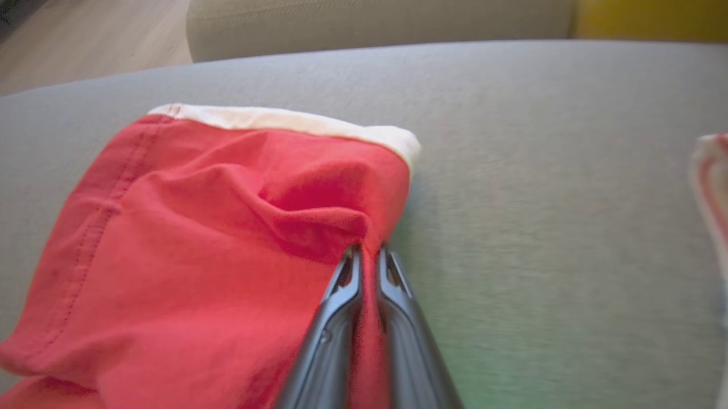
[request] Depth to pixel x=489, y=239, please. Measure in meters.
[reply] 0.142 m.
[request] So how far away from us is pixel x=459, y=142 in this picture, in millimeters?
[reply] 175 mm.
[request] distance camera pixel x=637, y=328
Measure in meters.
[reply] 0.114 m.
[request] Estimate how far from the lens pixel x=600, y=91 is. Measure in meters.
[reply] 0.176 m.
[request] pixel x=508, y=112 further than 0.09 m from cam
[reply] Yes.
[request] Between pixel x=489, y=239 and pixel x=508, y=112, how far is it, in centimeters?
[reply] 9.5 cm.
